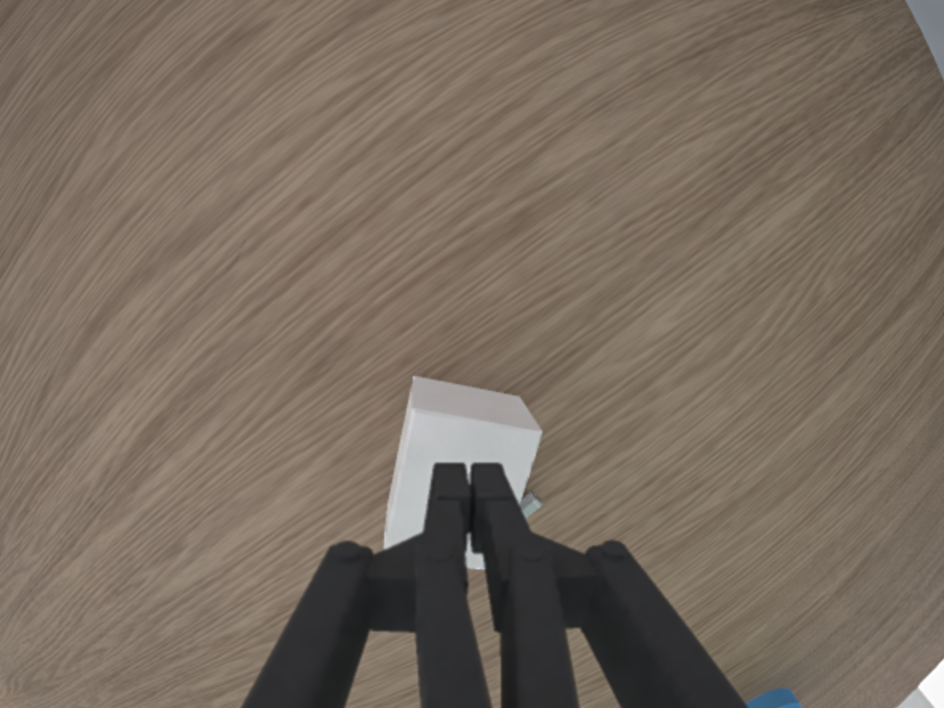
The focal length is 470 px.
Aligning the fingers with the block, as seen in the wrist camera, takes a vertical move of 0.2 in up.
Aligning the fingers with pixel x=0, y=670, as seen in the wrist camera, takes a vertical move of 9.2 in down.
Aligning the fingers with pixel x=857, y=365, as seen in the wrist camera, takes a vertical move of 0.9 in up.
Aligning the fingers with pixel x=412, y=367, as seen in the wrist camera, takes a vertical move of 0.6 in up.
